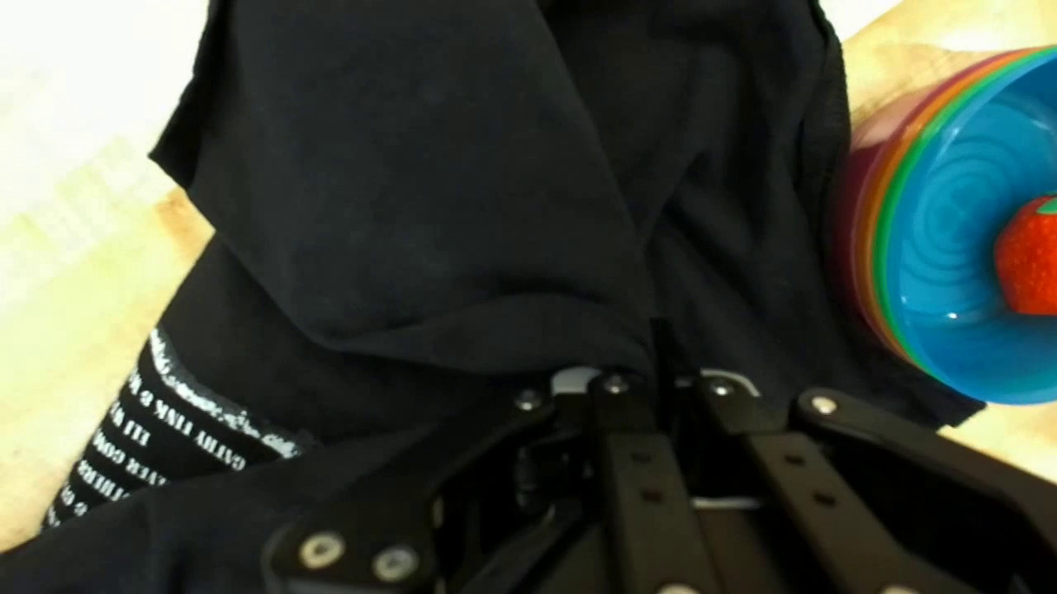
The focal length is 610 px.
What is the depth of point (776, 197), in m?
0.24
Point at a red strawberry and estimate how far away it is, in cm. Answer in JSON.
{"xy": [1026, 246], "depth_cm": 24.2}
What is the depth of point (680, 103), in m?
0.24
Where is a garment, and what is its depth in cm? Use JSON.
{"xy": [493, 178], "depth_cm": 17.2}
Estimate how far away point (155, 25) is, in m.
0.22
